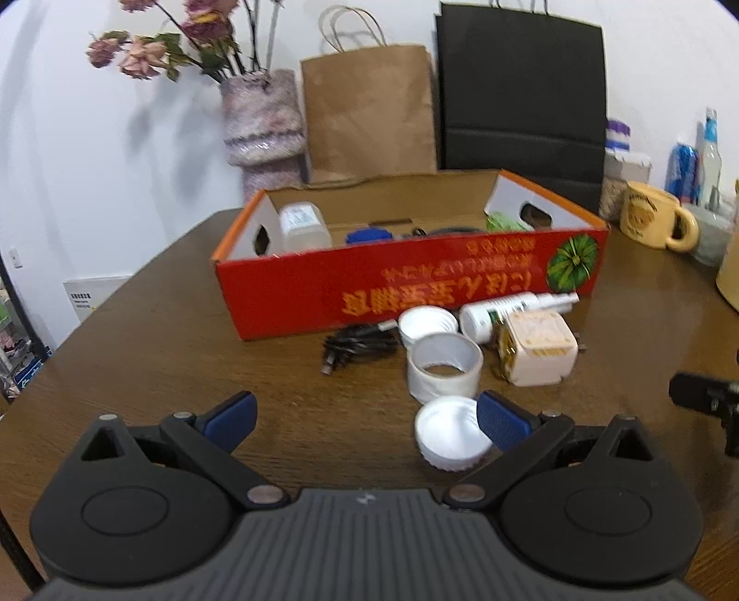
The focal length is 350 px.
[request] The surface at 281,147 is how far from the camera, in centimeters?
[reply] around 47.2 cm
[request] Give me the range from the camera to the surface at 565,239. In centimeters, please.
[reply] around 24.4 cm
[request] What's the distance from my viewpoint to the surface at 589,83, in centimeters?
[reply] around 34.1 cm
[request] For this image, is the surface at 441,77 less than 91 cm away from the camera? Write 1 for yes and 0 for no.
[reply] 1
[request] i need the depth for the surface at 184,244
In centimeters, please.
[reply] around 48.5 cm
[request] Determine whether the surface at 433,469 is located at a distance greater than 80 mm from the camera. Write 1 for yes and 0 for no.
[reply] 1
